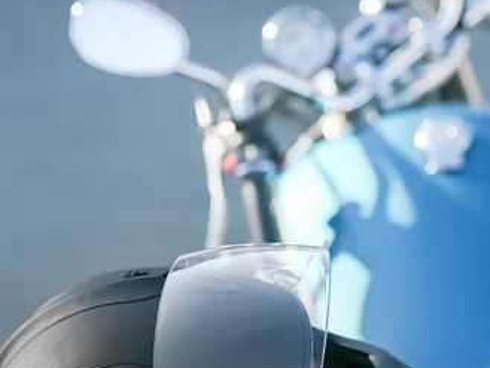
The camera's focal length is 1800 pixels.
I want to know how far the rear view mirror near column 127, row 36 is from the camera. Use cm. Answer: 177.8 centimetres
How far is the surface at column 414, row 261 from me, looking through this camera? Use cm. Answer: 176.5 centimetres
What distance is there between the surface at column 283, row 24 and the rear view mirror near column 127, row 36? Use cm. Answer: 21.6 centimetres
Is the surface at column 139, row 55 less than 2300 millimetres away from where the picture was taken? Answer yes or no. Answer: Yes
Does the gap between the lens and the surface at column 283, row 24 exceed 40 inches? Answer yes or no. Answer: Yes
